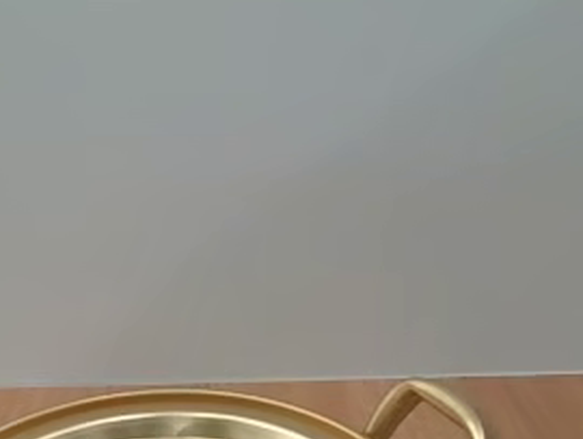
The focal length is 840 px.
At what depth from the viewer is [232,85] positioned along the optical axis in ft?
1.27

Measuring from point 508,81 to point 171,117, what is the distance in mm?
153

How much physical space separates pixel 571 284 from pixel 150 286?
213 millimetres

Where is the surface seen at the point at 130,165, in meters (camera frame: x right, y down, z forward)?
(-0.075, -0.025, 0.396)

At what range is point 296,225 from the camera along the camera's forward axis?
41.2cm

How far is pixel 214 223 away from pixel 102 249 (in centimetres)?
5.7

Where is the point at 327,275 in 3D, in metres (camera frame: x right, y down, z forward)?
(0.017, 0.029, 0.423)

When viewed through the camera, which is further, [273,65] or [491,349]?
[491,349]

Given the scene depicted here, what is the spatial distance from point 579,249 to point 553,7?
11.8 centimetres

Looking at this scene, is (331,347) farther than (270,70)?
Yes

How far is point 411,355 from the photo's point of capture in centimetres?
44.2

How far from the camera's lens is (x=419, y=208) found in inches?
16.33

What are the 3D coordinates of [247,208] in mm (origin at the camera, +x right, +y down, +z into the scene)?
(-22, -4, 408)

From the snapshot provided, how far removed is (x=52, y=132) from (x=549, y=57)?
0.743ft

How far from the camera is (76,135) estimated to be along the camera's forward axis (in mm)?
389

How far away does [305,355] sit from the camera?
438 millimetres

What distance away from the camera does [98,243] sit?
1.339 feet

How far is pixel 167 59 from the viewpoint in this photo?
0.38 m

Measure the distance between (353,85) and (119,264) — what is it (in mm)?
140

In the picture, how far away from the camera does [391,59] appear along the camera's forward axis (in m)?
0.39
